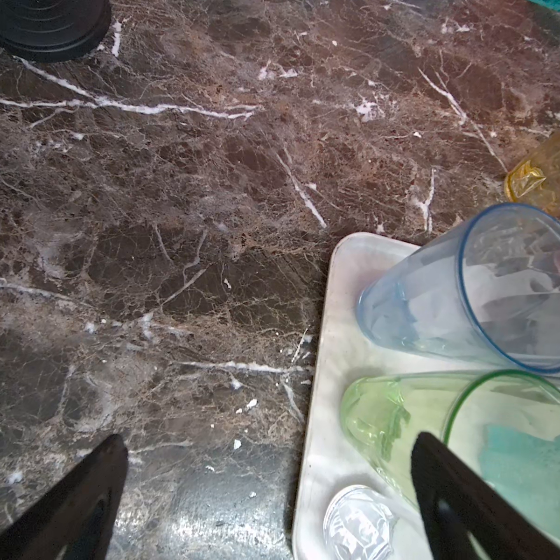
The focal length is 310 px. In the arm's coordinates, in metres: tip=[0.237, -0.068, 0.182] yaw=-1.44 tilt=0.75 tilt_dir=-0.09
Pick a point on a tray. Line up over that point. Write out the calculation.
Tray: pixel (336, 467)
Going straight down, the gripper lands at: (226, 395)
Error right in the image ≈ 0.090 m
Error up in the image ≈ -0.054 m
Image right, in the arm's axes = (cos(yaw), sin(yaw)) = (cos(-1.44), sin(-1.44)) = (0.130, -0.991)
Image up, in the arm's axes = (-sin(yaw), cos(yaw)) = (0.991, 0.130)
Move = error right × image right + error up × image up = 0.090 × (0.130, -0.991) + (-0.054) × (0.991, 0.130) = (-0.042, -0.096) m
Goal = tip + move = (0.237, -0.068) + (-0.042, -0.096) = (0.195, -0.164) m
Length of the move = √((-0.042)² + (-0.096)²) = 0.105 m
Lined up already (within 0.02 m)? 0.105 ≥ 0.02, so no
